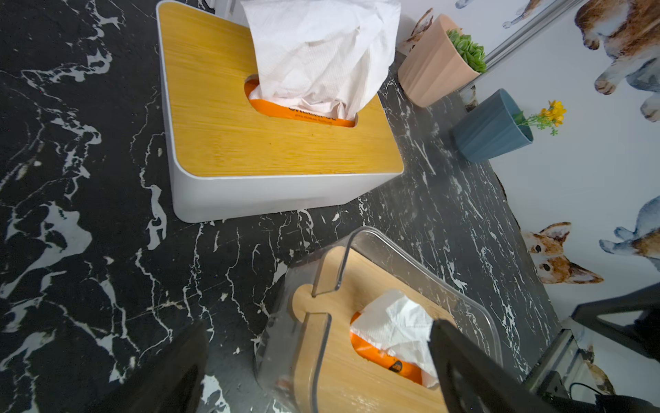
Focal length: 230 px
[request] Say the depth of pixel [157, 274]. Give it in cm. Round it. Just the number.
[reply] 18
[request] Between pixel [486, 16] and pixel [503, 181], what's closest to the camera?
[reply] pixel [486, 16]
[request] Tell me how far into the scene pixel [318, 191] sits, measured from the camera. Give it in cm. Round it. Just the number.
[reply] 21
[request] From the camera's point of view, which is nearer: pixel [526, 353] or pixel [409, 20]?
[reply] pixel [526, 353]
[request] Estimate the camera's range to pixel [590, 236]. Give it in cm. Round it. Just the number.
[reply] 56
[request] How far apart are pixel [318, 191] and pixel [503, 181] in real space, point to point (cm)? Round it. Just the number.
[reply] 74
